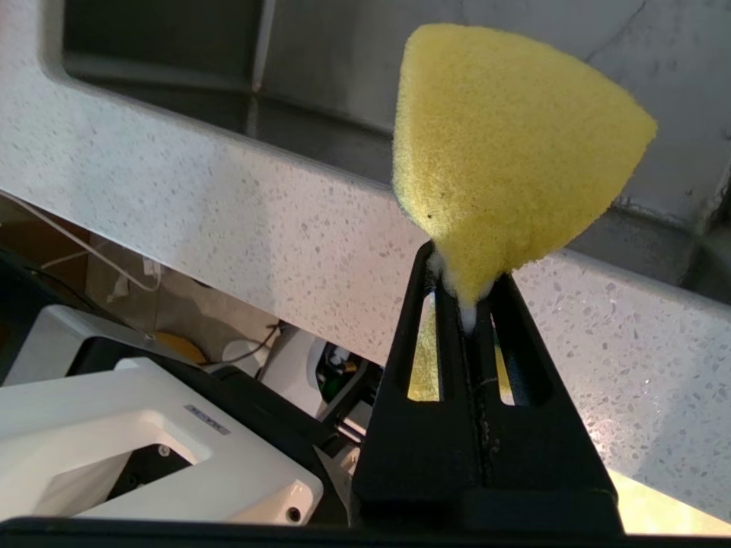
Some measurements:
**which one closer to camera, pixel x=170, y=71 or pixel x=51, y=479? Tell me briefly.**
Pretty sure it's pixel x=51, y=479.

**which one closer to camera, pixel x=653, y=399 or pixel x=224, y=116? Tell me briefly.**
Pretty sure it's pixel x=653, y=399.

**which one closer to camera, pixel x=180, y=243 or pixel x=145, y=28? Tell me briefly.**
Pretty sure it's pixel x=180, y=243.

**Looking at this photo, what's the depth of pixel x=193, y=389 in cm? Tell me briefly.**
It's 42.0 centimetres away.

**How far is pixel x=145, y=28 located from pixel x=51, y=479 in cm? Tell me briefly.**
Close to 34.9 centimetres.

